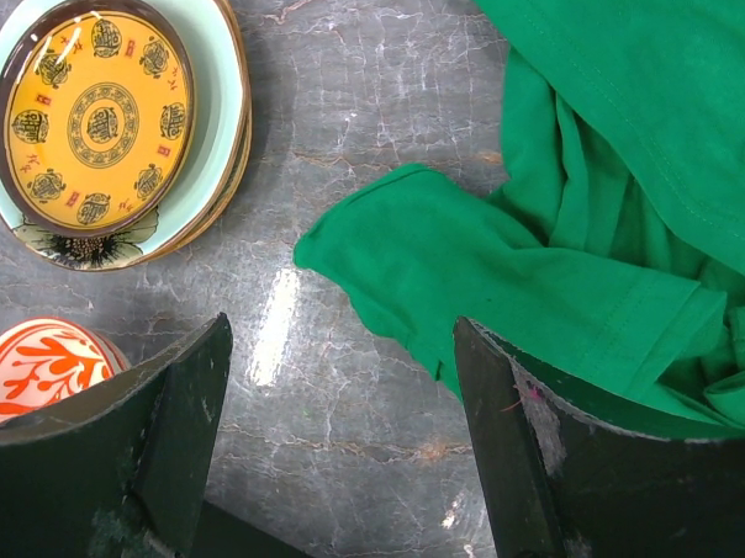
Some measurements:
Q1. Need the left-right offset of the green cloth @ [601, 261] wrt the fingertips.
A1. Right by 11.9 centimetres.

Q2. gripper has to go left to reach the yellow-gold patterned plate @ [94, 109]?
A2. Yes.

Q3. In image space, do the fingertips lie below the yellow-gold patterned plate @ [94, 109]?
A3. Yes.

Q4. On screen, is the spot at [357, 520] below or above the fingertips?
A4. Below.

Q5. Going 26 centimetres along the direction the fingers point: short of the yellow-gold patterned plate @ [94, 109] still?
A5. No.

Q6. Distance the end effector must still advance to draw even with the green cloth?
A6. 6.2 centimetres.

